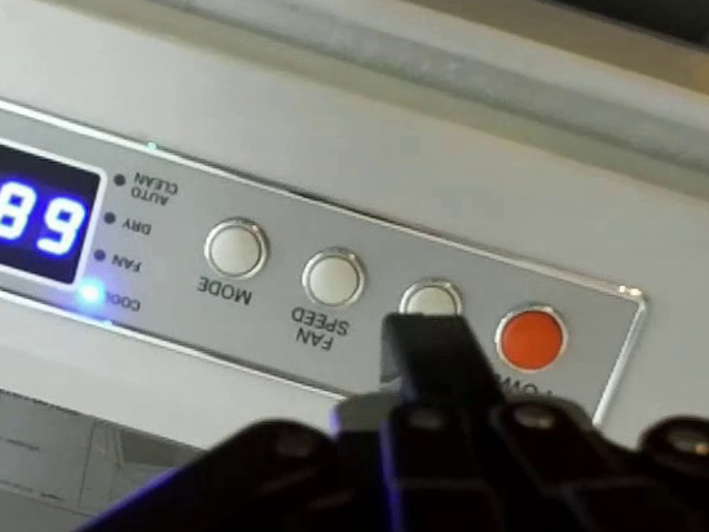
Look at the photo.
From the lens, the red-orange power button at (532, 339) is about 24.6 cm away.
The estimated depth of the lit blue display at (14, 205) from the camera is 23.0 cm.
In this image, the depth of the point at (681, 405) is roughly 25.3 cm.
In the depth comparison of the point at (396, 379) and the point at (234, 118), the closer one is the point at (396, 379).
Looking at the point at (362, 466) and the point at (700, 313), the one further back is the point at (700, 313).
Going straight from the lit blue display at (14, 205) to the red-orange power button at (532, 339) covers 13.5 cm.
In camera coordinates, the point at (251, 293) has a depth of 23.9 cm.
